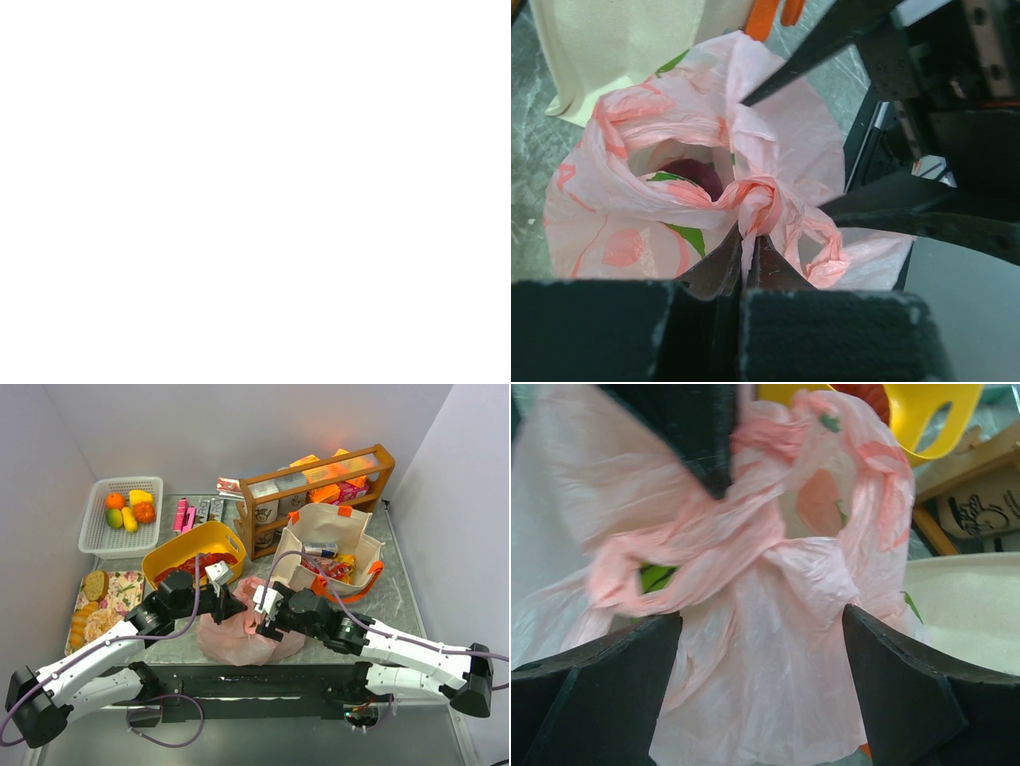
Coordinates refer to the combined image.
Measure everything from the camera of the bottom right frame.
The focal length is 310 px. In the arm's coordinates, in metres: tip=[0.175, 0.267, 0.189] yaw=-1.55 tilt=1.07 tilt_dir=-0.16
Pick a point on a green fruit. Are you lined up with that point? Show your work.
Green fruit: at (658, 577)
Spot straight below the gripper: (760, 612)
Offset right in the picture: about -0.047 m
Offset up in the picture: about 0.014 m
Picture right, in the arm's axes = (cos(yaw), sin(yaw)) = (cos(-1.55), sin(-1.55)) = (0.021, -1.000)
Picture up, in the arm's axes = (-sin(yaw), cos(yaw)) = (1.000, 0.021)
Move = offset right * picture right + offset up * picture up = -0.047 * (0.021, -1.000) + 0.014 * (1.000, 0.021) = (0.013, 0.047) m
Goal = tip + move = (0.175, 0.267) + (0.013, 0.047) = (0.188, 0.314) m
Distance to move = sqrt(0.013^2 + 0.047^2) = 0.049 m
Lined up (within 0.02 m)? 0.049 >= 0.02, so no
